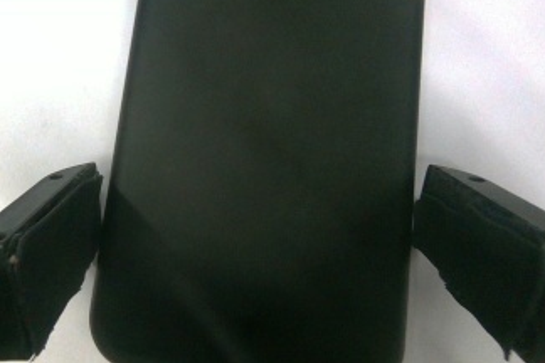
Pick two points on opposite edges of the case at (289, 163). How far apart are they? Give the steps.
Physical size ≈ 6.9 cm
Edge pixels: (115, 154), (413, 170)
Size in the image = √((413 - 115)² + (170 - 154)²) = 298 px
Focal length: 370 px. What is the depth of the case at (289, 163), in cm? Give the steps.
Depth = focal length × physical size / size in the image = 370 × 6.9 / 298 = 8.6 cm
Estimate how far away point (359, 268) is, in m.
0.08
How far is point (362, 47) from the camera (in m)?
0.09
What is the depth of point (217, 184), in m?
0.08
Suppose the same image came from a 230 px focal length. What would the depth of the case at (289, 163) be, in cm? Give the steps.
Depth = focal length × physical size / size in the image = 230 × 6.9 / 298 = 5.3 cm
